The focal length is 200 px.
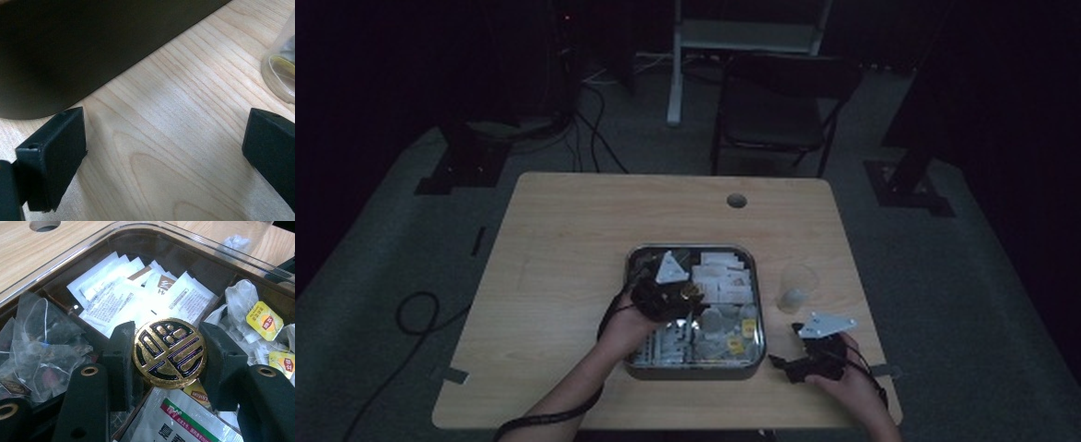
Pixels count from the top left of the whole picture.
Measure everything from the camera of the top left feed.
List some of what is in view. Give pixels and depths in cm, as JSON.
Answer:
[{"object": "worktop", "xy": [157, 152], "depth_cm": 10.0}]

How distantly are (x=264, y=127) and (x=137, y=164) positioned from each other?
0.06 metres

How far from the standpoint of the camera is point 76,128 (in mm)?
80

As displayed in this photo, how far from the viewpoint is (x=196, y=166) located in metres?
0.10

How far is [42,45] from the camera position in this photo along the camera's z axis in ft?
0.24

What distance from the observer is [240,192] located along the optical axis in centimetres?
9.2

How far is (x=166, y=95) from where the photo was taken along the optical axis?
0.12m

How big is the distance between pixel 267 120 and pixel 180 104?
0.05 meters

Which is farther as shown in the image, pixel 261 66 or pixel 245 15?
pixel 245 15

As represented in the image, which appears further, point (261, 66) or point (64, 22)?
point (261, 66)

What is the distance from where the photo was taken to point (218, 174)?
95 millimetres

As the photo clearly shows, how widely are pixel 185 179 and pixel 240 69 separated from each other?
7.7cm

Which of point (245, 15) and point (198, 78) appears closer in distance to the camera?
point (198, 78)

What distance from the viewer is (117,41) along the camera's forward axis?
0.10 metres

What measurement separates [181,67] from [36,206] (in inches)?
3.99

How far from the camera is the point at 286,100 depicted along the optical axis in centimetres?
11.4

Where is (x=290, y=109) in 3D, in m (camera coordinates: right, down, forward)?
(0.080, 0.000, 0.112)

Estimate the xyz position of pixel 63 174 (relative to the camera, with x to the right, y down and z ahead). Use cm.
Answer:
(-3.0, 2.3, 7.0)
